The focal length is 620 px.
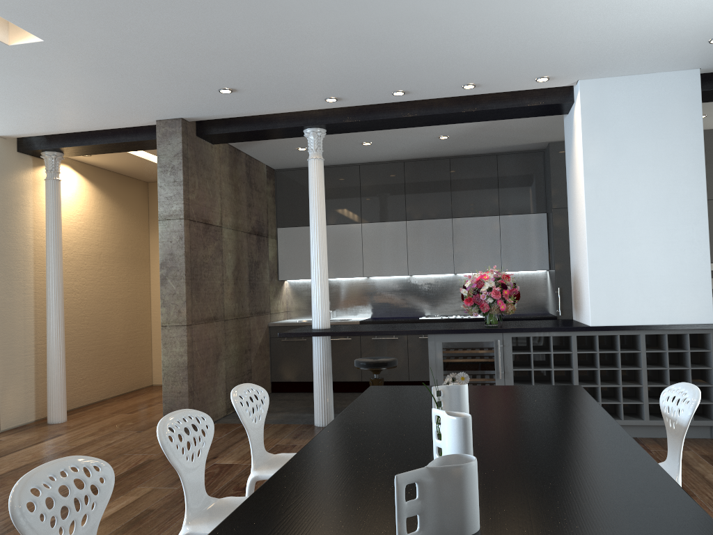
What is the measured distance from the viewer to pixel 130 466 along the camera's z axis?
4782 millimetres

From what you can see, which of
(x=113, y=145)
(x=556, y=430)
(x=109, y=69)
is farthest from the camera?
(x=113, y=145)

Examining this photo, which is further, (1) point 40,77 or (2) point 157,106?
(2) point 157,106

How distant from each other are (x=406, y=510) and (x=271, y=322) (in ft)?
22.4

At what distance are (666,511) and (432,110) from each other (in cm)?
465

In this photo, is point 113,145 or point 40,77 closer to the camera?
point 40,77

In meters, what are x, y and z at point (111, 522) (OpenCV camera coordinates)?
(-1.43, 1.49, 3.60)

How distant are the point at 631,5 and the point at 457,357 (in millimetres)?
2970

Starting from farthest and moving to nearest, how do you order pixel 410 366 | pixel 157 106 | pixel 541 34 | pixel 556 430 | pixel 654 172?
pixel 410 366 > pixel 157 106 > pixel 654 172 > pixel 541 34 > pixel 556 430

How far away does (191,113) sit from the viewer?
18.9ft

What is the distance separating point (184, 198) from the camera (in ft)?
19.3

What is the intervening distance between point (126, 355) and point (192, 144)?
3689 mm

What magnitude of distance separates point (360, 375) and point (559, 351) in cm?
310

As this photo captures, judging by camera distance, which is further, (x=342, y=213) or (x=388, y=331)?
(x=342, y=213)

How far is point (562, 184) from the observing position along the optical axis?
7353mm

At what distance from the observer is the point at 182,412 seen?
2.56m

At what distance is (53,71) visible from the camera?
457cm

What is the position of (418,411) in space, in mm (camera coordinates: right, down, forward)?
(288, 672, 2884)

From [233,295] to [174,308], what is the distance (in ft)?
3.74

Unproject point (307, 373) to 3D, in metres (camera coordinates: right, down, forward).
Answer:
(-0.63, 1.36, 7.91)

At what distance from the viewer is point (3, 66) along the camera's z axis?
14.6 feet

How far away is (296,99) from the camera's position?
5.43 metres

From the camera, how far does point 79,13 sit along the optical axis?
366cm
